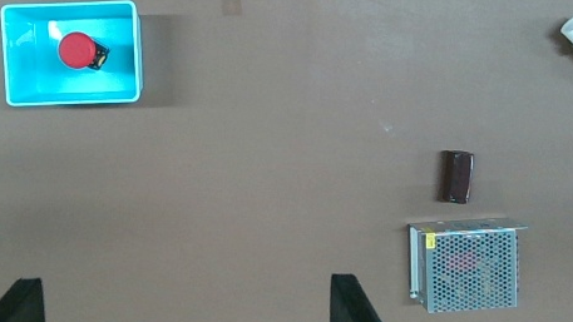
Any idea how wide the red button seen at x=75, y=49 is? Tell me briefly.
The red button seen at x=75, y=49 has a width of 4 cm.
